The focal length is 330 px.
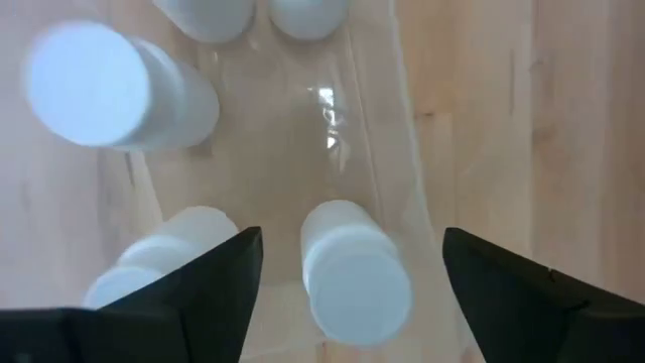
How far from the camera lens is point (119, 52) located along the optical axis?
0.093 meters

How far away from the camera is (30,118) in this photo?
16.9 centimetres

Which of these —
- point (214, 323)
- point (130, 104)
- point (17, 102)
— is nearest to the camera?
point (214, 323)

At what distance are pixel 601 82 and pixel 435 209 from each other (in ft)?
0.399

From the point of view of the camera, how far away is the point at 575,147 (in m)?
0.193

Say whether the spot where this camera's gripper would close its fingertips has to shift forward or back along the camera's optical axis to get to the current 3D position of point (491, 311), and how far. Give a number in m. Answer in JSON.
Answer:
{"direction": "back", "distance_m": 0.028}

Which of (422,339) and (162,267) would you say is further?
(422,339)

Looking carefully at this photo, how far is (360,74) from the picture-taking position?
17.8 centimetres

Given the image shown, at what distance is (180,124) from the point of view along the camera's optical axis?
0.120 m

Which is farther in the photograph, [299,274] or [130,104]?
[299,274]

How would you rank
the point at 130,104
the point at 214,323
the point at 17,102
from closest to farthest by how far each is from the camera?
the point at 214,323 < the point at 130,104 < the point at 17,102

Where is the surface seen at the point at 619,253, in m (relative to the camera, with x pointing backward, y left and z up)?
(-0.204, -0.186, -0.043)

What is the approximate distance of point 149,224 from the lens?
181 millimetres

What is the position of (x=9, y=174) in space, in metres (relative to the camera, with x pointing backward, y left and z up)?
(-0.172, 0.168, 0.005)

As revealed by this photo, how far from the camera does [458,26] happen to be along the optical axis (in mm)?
178

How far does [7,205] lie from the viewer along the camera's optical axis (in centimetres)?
17.4

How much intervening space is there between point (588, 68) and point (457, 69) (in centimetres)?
7.9

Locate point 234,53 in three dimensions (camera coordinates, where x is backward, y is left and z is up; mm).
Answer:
(-172, 48, 69)

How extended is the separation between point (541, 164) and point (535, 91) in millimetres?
43

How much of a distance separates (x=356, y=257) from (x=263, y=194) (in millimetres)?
86

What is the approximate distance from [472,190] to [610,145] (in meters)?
0.089

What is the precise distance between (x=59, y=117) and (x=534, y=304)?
13.1 cm

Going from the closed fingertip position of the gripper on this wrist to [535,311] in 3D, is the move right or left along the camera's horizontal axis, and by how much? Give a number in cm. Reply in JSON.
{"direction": "right", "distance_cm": 3.3}

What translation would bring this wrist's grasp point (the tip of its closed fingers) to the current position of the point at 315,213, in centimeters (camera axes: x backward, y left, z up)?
(-6.4, 1.5, 0.4)

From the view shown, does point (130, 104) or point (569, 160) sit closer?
point (130, 104)

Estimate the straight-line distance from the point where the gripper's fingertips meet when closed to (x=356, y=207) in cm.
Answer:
7.0

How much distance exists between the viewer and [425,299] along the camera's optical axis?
19.8 cm
